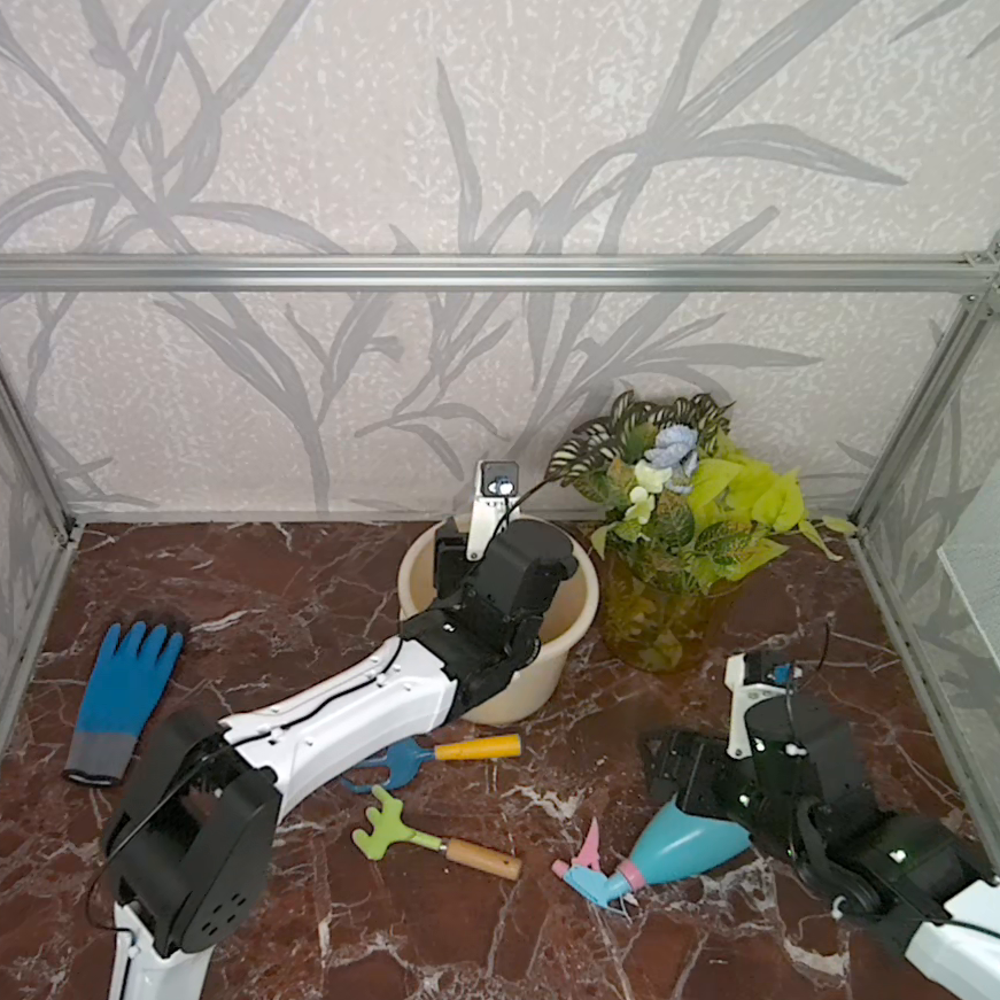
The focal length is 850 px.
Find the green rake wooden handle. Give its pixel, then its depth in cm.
(388, 826), 92.9 cm
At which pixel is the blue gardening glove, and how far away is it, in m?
(126, 679), 1.045 m
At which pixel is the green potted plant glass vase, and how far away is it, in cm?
(687, 514), 93.8 cm
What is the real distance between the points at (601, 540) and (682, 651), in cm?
23.5
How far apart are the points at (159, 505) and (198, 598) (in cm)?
20.2
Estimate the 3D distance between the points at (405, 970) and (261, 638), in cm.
45.5
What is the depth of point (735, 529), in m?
0.92
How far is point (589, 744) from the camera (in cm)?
100.0
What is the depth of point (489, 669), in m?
0.66
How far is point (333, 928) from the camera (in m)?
0.86
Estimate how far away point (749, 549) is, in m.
0.85
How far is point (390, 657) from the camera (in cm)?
61.3
